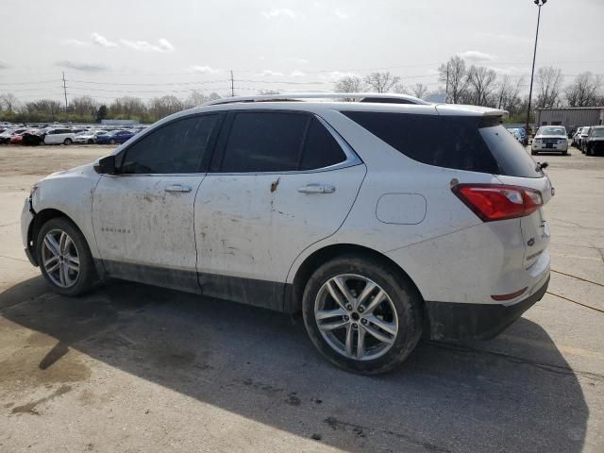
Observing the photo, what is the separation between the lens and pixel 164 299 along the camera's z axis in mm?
4836

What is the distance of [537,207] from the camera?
304 cm

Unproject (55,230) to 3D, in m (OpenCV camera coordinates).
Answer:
(-2.39, 0.04, 4.82)

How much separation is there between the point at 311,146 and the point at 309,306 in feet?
3.69

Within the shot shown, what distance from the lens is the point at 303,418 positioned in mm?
2893

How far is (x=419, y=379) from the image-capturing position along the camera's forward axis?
10.9 ft

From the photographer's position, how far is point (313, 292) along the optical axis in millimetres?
3455

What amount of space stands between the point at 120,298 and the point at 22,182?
13093mm

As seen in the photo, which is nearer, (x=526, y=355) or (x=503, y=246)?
(x=503, y=246)

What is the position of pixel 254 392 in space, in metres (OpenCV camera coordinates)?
(-0.30, 1.06, 3.18)

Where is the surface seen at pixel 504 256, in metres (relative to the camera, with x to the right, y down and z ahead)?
(1.19, 0.17, 2.92)

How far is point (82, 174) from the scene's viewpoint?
4641mm

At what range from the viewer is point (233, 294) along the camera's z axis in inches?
152

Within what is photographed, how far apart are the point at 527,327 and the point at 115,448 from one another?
128 inches

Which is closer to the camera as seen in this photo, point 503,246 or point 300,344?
point 503,246

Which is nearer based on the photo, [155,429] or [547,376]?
[155,429]

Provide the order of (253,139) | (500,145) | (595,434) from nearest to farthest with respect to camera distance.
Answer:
(595,434), (500,145), (253,139)

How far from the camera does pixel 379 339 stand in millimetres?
3285

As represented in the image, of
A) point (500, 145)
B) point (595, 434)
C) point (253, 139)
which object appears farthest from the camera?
point (253, 139)

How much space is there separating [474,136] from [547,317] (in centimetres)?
213

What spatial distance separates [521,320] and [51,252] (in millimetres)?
4453

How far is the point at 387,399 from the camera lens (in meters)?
3.09

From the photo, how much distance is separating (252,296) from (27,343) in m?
1.80
